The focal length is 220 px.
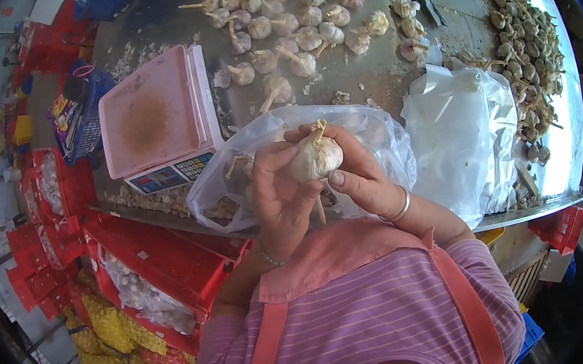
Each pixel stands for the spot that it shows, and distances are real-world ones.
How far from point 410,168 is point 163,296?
763 mm

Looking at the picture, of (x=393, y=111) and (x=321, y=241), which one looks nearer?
(x=321, y=241)

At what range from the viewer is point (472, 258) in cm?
19.4

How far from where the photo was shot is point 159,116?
38.4 centimetres

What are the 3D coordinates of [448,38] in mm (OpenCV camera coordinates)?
(408, -357, 355)

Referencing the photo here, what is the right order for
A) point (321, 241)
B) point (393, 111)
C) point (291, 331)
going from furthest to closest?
point (393, 111) > point (321, 241) > point (291, 331)

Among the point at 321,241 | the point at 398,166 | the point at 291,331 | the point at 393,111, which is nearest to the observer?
the point at 291,331

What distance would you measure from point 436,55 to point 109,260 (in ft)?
4.247

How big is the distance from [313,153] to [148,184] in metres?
0.517

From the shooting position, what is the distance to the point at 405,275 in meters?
0.196

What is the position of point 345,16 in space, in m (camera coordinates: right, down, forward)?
(0.121, -0.356, 0.361)

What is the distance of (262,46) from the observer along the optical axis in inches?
17.30

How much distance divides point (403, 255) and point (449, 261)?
6.0 cm

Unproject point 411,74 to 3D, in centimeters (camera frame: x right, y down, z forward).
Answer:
(28.1, -24.4, 40.1)

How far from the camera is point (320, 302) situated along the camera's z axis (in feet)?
0.677

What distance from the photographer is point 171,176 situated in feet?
1.580

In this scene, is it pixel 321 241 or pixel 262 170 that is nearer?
pixel 262 170

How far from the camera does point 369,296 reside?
7.42 inches

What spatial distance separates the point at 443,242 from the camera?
258 millimetres

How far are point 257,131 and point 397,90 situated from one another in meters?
0.328

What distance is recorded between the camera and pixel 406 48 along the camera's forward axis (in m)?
0.360

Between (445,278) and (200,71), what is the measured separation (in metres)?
0.545

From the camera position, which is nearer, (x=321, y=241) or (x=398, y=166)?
(x=321, y=241)
